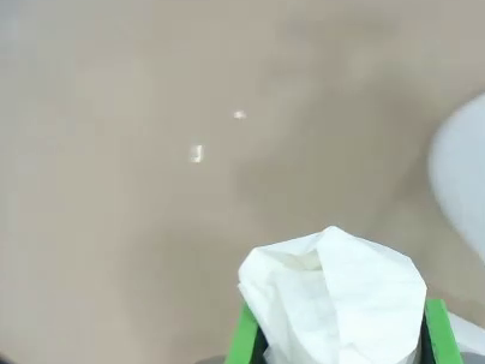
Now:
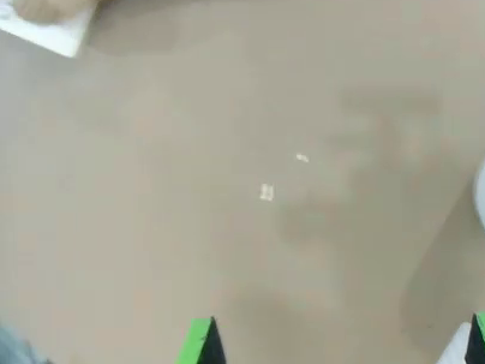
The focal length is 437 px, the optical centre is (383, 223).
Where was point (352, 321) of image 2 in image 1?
hidden
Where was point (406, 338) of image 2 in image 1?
hidden
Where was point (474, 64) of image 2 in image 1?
[443, 14]
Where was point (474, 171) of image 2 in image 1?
[433, 131]
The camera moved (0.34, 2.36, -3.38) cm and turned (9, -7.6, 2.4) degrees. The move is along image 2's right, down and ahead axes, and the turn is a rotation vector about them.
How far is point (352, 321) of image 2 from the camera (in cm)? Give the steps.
In image 1: hidden, so can't triangulate
Estimated depth ~ 39.6 cm
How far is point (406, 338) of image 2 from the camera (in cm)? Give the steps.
In image 1: hidden, so can't triangulate
Estimated depth ~ 40.0 cm
